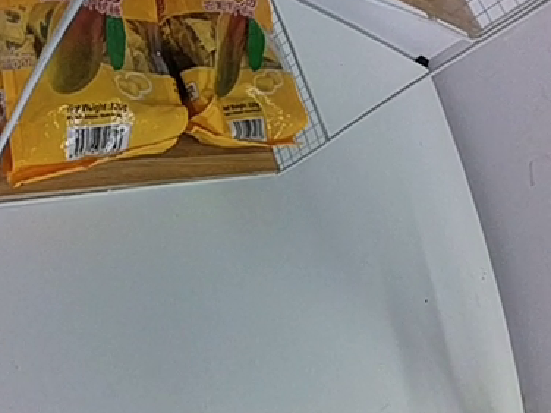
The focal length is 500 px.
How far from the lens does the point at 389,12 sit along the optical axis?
2.626 feet

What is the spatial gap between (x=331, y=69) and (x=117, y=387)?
50.7cm

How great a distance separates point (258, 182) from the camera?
49.1 centimetres

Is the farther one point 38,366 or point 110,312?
point 110,312

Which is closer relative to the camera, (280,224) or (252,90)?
(252,90)

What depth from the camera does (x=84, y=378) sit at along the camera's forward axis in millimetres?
307

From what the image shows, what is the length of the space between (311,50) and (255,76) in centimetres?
26.0

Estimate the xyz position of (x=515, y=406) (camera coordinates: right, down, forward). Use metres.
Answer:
(0.388, 0.320, 0.699)

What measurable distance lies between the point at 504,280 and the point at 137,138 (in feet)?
2.374

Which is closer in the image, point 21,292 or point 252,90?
point 21,292

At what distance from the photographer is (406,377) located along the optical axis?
21.04 inches

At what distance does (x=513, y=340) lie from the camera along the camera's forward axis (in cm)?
79.2

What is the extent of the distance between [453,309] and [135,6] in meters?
0.555

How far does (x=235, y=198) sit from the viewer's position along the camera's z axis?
462 mm

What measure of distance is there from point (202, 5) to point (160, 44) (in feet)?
0.178

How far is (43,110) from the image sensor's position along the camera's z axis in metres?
0.277

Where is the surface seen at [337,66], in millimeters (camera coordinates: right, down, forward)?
(88, -197, 682)

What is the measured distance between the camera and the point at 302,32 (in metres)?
0.657

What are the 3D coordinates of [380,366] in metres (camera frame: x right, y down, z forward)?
(0.113, 0.172, 0.510)

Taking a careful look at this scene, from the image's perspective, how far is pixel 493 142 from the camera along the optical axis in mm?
857

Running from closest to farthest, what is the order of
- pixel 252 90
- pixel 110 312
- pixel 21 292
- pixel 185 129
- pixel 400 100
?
pixel 21 292 → pixel 110 312 → pixel 185 129 → pixel 252 90 → pixel 400 100

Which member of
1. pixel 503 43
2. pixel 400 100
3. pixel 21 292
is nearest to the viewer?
pixel 21 292

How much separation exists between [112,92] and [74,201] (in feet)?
0.310
